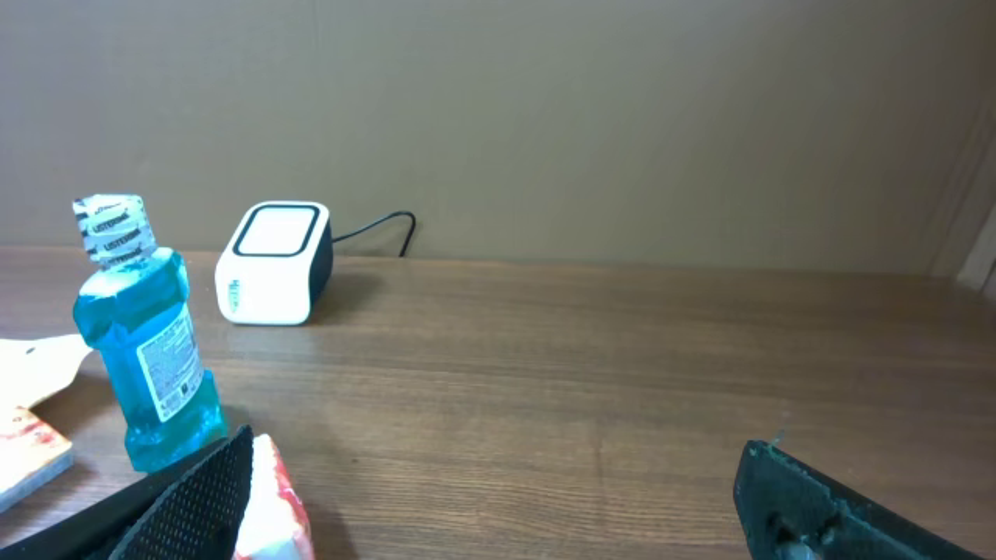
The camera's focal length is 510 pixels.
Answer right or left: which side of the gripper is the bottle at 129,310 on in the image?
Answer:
left
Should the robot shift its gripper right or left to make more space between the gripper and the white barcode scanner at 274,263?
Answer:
right
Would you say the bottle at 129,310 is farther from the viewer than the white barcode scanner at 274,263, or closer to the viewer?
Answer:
closer
